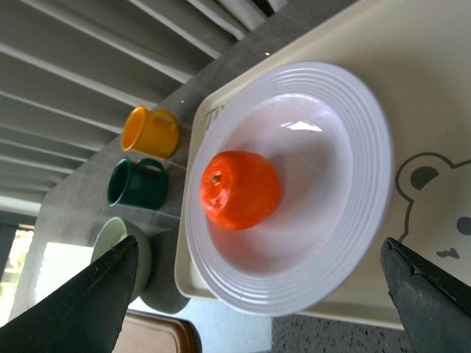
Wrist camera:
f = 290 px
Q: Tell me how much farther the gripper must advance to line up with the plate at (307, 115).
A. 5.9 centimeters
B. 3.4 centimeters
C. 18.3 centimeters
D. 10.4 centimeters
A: C.
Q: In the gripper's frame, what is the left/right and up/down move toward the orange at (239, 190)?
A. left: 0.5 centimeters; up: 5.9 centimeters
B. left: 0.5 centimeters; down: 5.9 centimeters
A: B.
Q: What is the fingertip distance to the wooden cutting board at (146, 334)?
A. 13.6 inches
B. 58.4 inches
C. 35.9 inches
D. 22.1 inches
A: A.
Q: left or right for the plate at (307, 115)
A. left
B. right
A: B.
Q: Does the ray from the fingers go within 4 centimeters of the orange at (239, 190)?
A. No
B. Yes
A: A.
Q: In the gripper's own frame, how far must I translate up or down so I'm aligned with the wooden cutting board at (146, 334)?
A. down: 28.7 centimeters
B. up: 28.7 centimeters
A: A.
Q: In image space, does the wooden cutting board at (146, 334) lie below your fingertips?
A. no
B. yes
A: B.
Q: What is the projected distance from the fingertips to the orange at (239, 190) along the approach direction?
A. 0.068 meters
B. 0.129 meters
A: B.
